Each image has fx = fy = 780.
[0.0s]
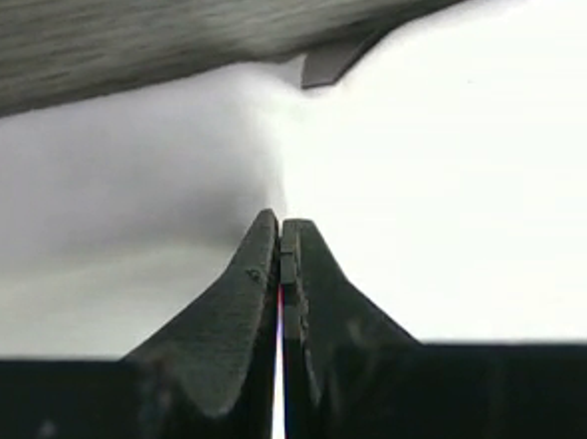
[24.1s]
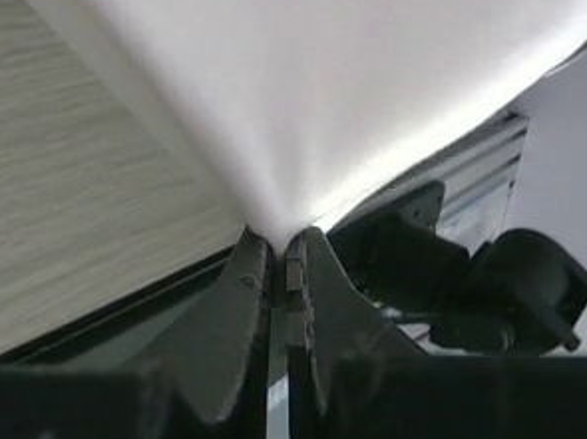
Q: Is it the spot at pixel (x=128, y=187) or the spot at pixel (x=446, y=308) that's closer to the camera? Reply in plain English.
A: The spot at pixel (x=128, y=187) is closer.
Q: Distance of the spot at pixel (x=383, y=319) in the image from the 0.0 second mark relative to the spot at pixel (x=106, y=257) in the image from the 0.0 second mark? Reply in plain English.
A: Around 0.075 m.
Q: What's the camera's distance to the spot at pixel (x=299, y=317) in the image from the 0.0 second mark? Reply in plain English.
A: Somewhere near 0.099 m.
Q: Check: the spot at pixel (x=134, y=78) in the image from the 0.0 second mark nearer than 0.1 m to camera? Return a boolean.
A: false
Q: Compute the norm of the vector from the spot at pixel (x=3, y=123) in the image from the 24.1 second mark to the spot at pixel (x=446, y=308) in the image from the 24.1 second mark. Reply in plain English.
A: approx 0.330 m
